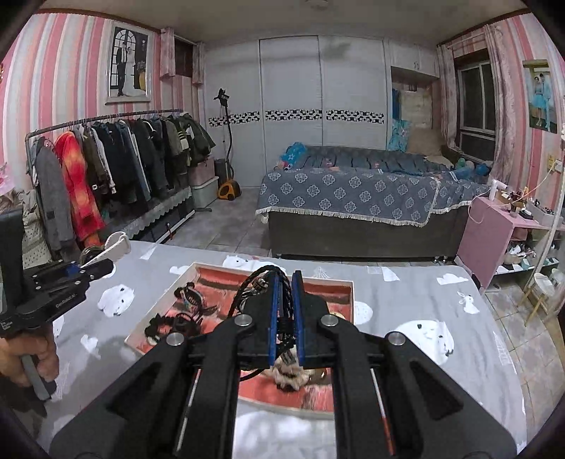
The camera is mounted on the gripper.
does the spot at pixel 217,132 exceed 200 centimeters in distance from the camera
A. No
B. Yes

B

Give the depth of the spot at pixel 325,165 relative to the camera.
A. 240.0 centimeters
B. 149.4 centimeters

A

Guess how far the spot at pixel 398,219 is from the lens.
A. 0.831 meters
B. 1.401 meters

B

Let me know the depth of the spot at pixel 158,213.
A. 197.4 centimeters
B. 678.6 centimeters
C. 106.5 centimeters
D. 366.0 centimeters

A

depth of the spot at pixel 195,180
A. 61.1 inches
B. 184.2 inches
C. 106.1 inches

C

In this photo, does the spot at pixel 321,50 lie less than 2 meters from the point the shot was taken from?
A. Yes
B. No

B

